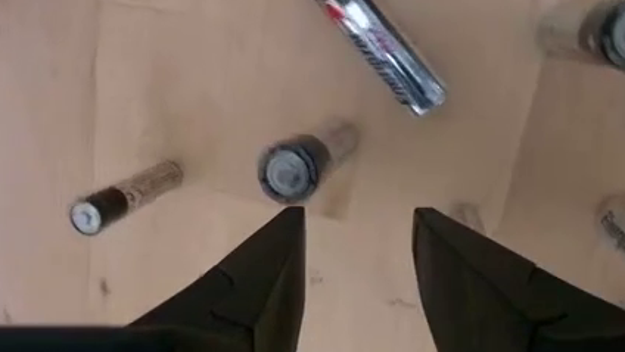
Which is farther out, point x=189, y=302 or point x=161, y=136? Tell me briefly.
I'd go with point x=161, y=136.

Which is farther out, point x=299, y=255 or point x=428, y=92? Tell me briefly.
I'd go with point x=428, y=92.

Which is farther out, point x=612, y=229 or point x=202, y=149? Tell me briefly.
I'd go with point x=202, y=149.

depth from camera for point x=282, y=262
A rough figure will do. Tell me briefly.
That's 3 inches.

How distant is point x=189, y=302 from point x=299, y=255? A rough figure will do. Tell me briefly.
About 1 inch apart.

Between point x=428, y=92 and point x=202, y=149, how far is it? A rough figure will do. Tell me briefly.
Estimated: 3 inches.

